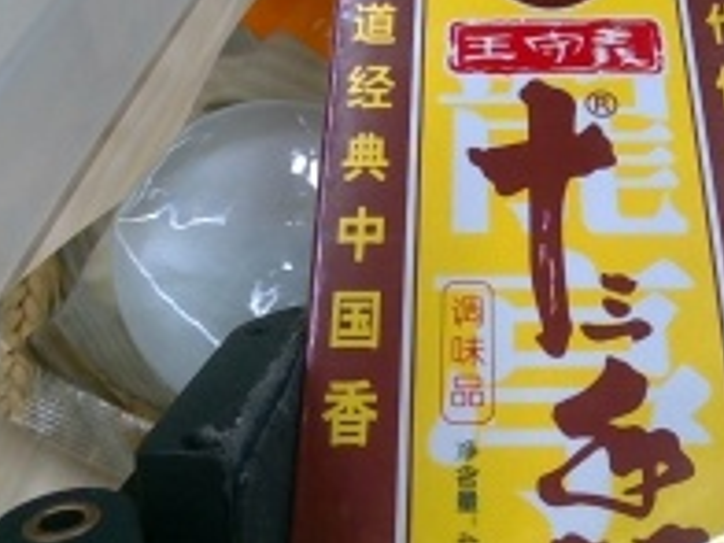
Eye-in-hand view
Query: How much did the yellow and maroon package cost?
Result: Can't tell from the photo.
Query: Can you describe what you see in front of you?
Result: I see a yellow and maroon box of Chinese seasoning close up, with a round, shiny, whitish object in clear plastic behind it and a dark gripper part at the bottom left.
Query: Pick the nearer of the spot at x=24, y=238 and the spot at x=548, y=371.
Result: That would be the spot at x=548, y=371.
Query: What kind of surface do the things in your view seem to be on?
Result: A pale, wood-like surface, partly visible.
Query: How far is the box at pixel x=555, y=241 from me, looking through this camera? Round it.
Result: Depth: 9 centimeters.
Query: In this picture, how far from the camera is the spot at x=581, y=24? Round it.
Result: 10 centimeters or so.
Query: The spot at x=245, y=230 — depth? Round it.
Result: 18 centimeters or so.
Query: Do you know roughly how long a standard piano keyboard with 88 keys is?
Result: A standard 88-key piano keyboard is about 1.2 metres long.
